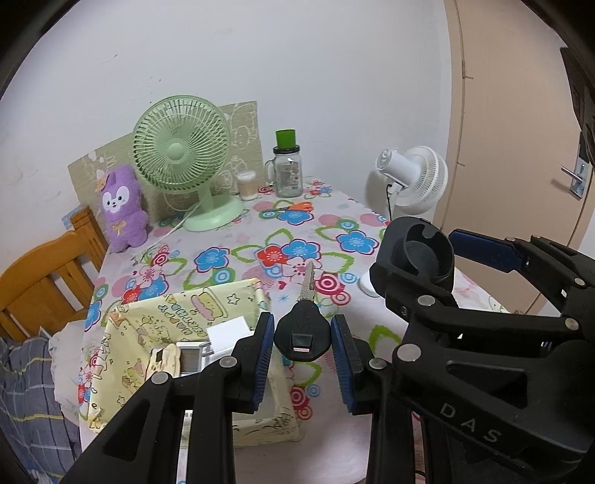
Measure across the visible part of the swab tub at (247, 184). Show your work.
True size ≈ 8.8 cm
Endpoints: (244, 170), (251, 200)
Apparent size = √((251 − 244)² + (200 − 170)²) = 31 px
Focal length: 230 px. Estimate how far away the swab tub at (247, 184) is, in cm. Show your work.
Distance = focal length × true size / apparent size = 230 × 8.8 / 31 = 65.3 cm
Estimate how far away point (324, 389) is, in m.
0.233
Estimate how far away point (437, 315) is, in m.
0.068
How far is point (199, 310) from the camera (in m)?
0.241
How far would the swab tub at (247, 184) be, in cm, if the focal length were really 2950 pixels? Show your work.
Distance = focal length × true size / apparent size = 2950 × 8.8 / 31 = 837.4 cm
